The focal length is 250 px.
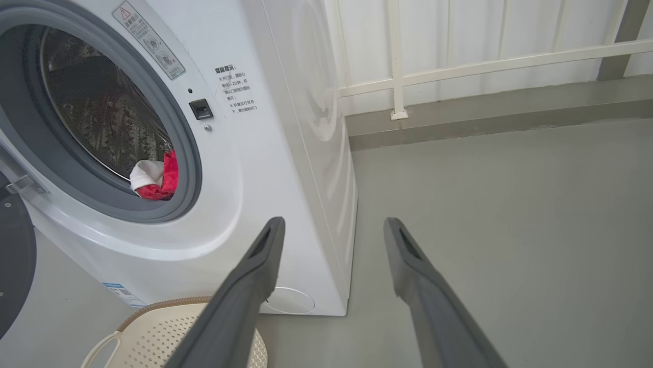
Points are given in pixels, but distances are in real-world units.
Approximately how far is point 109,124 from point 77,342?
0.571 m

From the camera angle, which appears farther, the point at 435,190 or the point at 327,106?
the point at 435,190

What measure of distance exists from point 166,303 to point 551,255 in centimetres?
78.1

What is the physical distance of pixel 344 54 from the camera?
0.976 m

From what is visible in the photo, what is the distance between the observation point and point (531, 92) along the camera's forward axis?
3.171 ft

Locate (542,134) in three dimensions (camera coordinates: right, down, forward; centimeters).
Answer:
(74.1, -16.9, 84.1)

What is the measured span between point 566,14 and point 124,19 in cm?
119.7

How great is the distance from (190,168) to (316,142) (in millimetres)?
181

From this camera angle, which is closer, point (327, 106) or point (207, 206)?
point (207, 206)

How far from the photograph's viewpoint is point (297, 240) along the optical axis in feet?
1.222

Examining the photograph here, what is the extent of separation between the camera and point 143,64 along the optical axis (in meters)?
0.268

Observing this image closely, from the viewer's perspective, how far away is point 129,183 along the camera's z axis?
48.1 cm

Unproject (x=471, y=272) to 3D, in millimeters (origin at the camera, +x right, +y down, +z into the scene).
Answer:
(304, 187, 521)

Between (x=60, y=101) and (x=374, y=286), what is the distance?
694 mm

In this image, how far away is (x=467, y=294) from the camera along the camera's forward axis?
19.17 inches

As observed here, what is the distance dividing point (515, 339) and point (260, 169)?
0.494 metres

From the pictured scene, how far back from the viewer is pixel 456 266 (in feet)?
1.778

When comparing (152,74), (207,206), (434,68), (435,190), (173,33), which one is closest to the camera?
(173,33)

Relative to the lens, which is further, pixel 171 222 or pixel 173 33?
pixel 171 222

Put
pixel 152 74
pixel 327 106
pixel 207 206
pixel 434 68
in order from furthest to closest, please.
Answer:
pixel 434 68 > pixel 327 106 > pixel 207 206 > pixel 152 74

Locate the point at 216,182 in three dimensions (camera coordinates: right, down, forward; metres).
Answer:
(-0.155, -0.001, 0.354)

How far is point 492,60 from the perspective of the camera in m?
0.926

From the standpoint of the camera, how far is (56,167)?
1.306 feet
